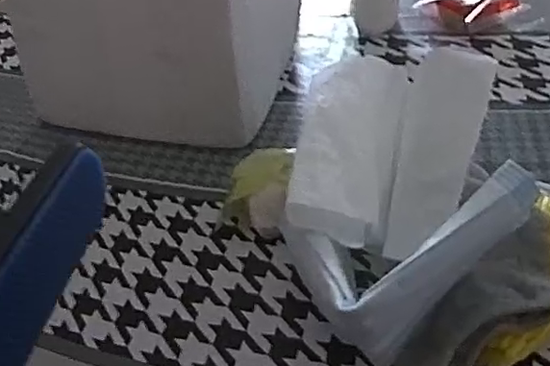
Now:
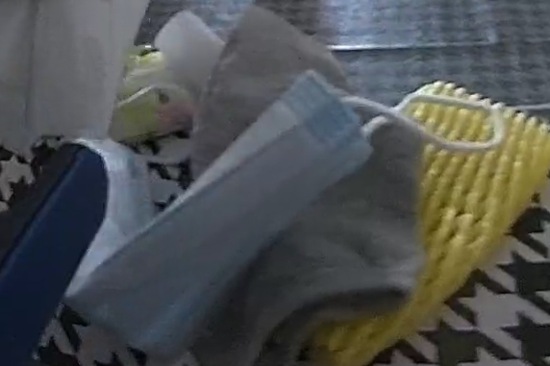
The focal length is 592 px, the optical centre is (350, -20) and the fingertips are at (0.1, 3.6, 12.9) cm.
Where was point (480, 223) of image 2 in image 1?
out of view
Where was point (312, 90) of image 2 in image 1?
[514, 172]
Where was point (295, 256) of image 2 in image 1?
[477, 292]
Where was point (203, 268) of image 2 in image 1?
[419, 300]
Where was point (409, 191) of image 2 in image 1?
[546, 251]
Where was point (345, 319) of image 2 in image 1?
[513, 330]
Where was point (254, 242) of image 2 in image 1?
[449, 282]
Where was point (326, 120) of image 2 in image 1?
[523, 191]
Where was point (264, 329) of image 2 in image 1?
[455, 342]
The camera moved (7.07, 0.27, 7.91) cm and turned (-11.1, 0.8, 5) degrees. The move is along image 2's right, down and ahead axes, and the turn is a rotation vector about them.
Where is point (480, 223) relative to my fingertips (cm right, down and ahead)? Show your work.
Match in image 1: out of view, so can't triangulate
Depth ≈ 16.5 cm
Right of the camera ≈ 3.9 cm
Down from the camera ≈ 7.3 cm
From the fingertips = (right, down, depth) - fingertips = (3.9, 7.3, 16.5) - (0.1, 3.6, 12.9) = (3.8, 3.7, 3.6) cm
If I closed now, would that point be between the fingertips? no
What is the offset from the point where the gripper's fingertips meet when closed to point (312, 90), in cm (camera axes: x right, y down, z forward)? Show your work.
Match in image 1: (514, 172)
Lens distortion: too large to triangulate
Depth ≈ 13.8 cm
Right of the camera = (x - centre x) × depth / focal length = (312 - 350) × 13.8 / 592 = -0.9 cm
Down from the camera = (y - centre y) × depth / focal length = (90 - (-20)) × 13.8 / 592 = 2.6 cm
From the fingertips = (right, down, depth) - fingertips = (-0.9, 2.6, 13.8) - (0.1, 3.6, 12.9) = (-1.0, -1.0, 0.9) cm
If I closed now, would that point be between the fingertips? maybe
